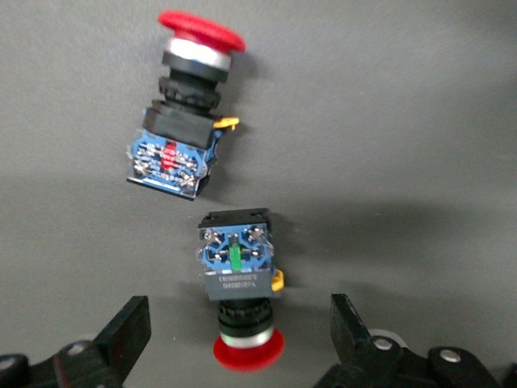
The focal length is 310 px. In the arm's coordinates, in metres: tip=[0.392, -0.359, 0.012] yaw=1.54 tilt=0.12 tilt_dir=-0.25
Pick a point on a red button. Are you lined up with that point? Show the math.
Red button: pixel (240, 300)
Where the gripper would land: (241, 315)
Error right in the picture ≈ 0.001 m
Error up in the picture ≈ 0.013 m
Picture right, in the arm's axes = (cos(yaw), sin(yaw)) = (cos(1.54), sin(1.54)) = (0.031, 1.000)
Picture up, in the arm's axes = (-sin(yaw), cos(yaw)) = (-1.000, 0.031)
Move = error right × picture right + error up × picture up = 0.001 × (0.031, 1.000) + 0.013 × (-1.000, 0.031) = (-0.013, 0.001) m
Goal = tip + move = (0.392, -0.359) + (-0.013, 0.001) = (0.379, -0.358) m
Distance to move = √((-0.013)² + 0.001²) = 0.013 m
Lined up (within 0.02 m)? 0.013 < 0.02, so yes
